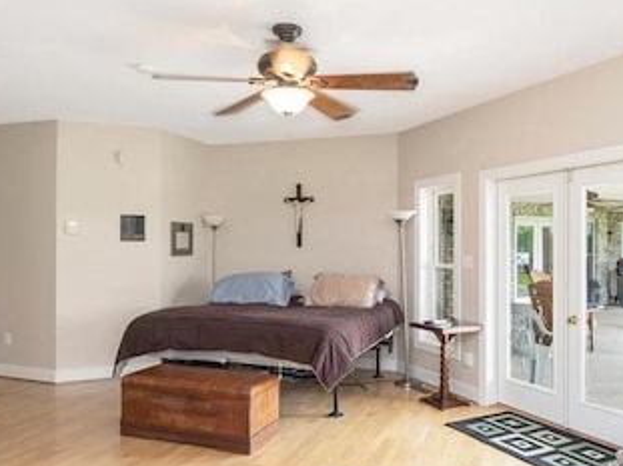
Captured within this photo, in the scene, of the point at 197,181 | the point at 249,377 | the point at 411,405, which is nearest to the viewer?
the point at 249,377

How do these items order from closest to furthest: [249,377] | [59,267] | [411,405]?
[249,377], [411,405], [59,267]

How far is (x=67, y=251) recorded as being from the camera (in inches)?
212

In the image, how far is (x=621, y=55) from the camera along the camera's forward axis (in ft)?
11.2

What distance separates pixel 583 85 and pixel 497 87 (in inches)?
25.3

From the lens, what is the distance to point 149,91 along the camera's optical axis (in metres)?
4.44

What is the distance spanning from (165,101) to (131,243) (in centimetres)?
166

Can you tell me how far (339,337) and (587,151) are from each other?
7.16 ft

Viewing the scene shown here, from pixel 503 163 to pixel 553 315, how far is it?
4.17 ft

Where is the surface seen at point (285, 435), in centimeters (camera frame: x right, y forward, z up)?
(-19, 383, -149)

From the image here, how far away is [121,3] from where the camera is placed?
286cm

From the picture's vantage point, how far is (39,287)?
5400mm

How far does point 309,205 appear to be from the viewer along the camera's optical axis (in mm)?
6159

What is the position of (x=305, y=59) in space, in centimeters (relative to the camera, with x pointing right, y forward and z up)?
(-3, 300, 93)

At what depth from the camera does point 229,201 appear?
6.49 m

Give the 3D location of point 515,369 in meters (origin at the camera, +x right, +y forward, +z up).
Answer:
(1.73, 4.42, -1.17)

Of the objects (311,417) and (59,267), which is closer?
(311,417)

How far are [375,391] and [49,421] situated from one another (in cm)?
278

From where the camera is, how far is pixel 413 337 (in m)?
5.42

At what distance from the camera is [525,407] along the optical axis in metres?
4.24

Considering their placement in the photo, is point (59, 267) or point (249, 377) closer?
point (249, 377)

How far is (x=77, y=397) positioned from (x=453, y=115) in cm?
424

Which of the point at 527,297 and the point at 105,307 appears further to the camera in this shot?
the point at 105,307
